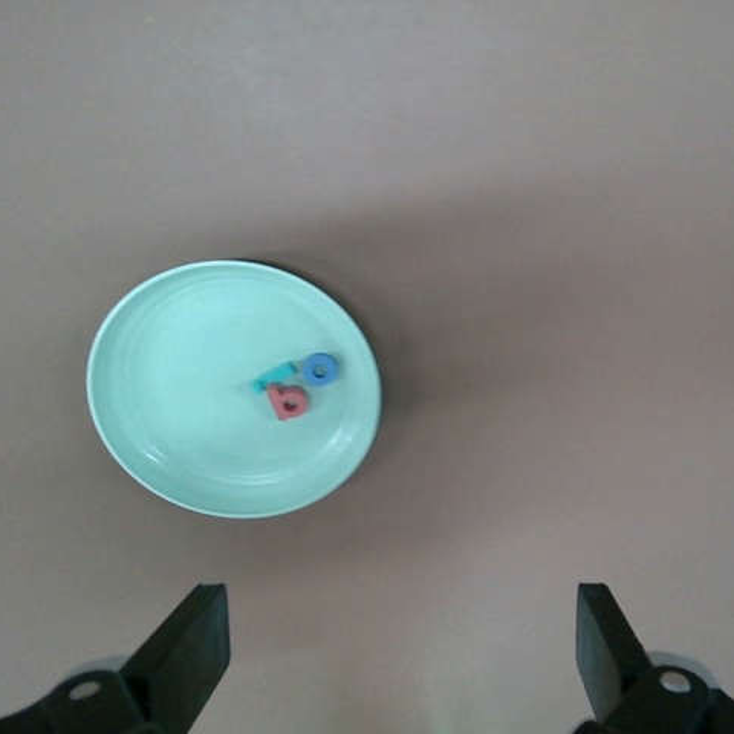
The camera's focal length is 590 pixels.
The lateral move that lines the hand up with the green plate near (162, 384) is seven inches left.
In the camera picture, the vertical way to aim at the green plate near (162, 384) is up.
